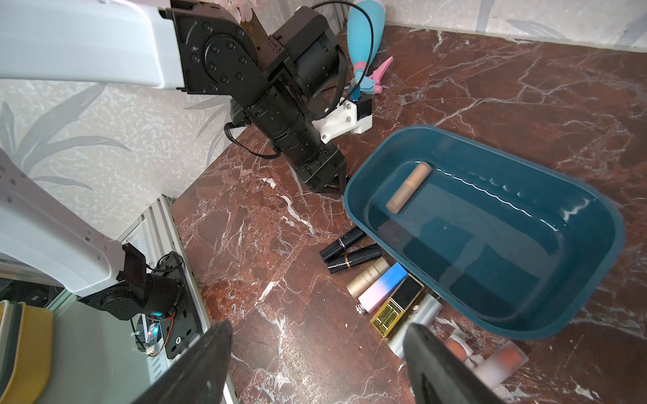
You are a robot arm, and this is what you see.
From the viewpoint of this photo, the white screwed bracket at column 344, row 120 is 33.2 centimeters away.
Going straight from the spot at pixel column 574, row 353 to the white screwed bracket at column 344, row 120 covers 34.1 centimeters.
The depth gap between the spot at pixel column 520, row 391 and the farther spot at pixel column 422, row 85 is 22.0 centimeters.
